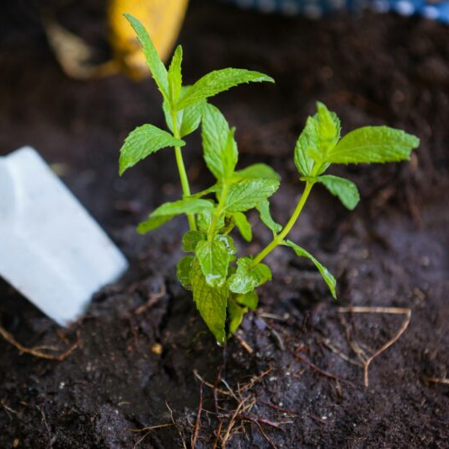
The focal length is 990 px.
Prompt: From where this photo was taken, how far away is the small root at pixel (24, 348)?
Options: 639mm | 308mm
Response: 639mm

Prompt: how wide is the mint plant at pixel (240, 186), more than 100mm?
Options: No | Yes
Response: Yes

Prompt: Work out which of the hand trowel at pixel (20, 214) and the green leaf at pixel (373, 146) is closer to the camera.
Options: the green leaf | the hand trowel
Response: the green leaf

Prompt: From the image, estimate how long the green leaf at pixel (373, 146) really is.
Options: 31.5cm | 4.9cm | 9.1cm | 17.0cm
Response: 4.9cm

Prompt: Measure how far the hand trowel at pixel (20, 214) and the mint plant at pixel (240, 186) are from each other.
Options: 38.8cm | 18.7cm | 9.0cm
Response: 18.7cm

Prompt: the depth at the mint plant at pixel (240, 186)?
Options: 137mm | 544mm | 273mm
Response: 544mm

